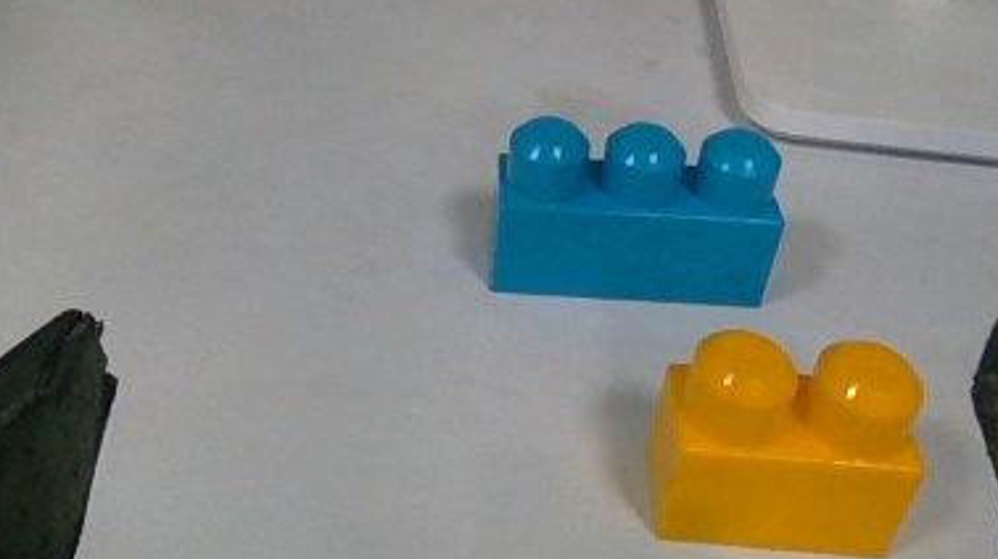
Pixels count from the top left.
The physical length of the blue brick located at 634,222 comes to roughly 10 centimetres.
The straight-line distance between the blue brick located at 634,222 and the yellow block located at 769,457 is 10 centimetres.
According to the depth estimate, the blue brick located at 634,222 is 35 centimetres from the camera.
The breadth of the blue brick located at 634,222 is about 6 centimetres.
